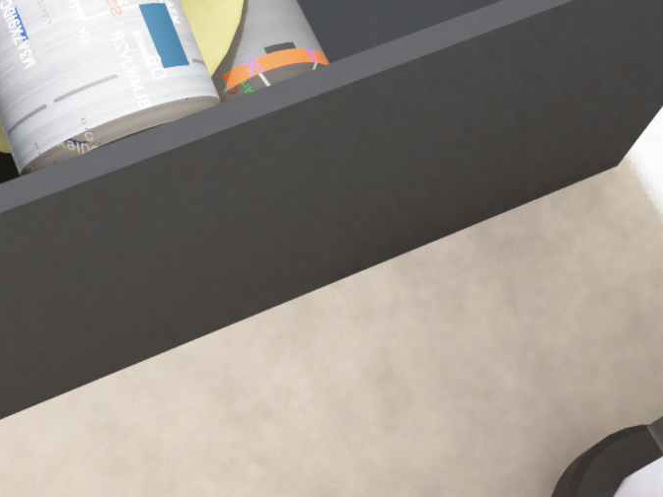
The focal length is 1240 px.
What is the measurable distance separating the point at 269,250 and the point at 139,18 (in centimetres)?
11.9

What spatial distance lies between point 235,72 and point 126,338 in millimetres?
129

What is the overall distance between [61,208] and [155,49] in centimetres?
9.0

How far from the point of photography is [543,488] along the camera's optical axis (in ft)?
1.930

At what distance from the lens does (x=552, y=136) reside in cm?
55.6

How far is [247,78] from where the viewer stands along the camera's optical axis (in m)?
0.556

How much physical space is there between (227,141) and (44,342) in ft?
0.487

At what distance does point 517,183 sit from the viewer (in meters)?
0.601

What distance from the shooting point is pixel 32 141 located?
0.455m

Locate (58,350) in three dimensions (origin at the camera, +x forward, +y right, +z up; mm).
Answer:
(520, -115, -43)

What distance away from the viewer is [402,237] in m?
0.595

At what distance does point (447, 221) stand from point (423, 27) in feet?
0.407

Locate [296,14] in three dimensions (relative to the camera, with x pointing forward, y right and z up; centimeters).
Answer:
(58.5, -1.7, 11.1)

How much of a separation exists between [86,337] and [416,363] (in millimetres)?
168

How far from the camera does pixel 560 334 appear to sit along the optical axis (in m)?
0.617

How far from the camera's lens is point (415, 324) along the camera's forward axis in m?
0.611

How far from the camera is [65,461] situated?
0.569 meters

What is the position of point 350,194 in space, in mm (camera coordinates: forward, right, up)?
(506, 8, 22)
